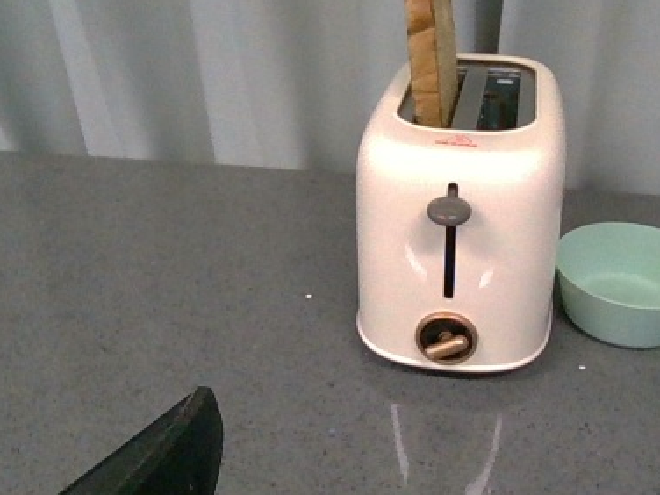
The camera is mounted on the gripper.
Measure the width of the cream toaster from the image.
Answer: 12.2 cm
